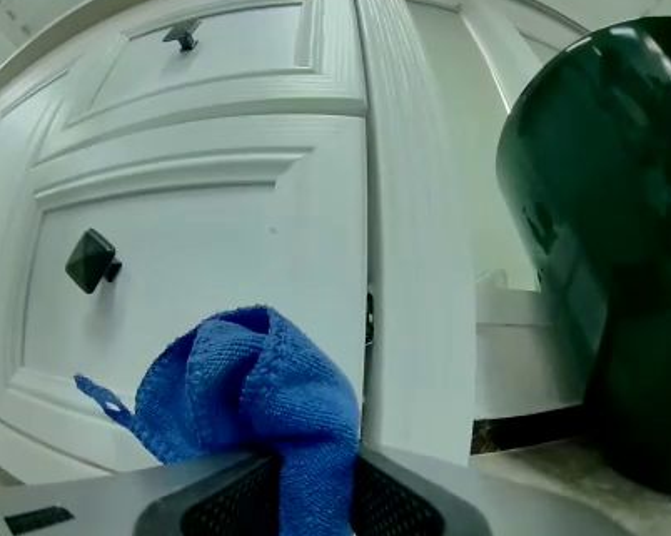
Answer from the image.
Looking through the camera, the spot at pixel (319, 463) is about 2.9 in away.
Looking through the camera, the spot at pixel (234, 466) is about 2.4 in away.
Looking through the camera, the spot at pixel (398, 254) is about 4.9 in away.
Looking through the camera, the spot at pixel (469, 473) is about 2.3 in away.
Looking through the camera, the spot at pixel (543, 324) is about 24.2 in away.
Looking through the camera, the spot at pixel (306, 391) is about 3.1 in away.
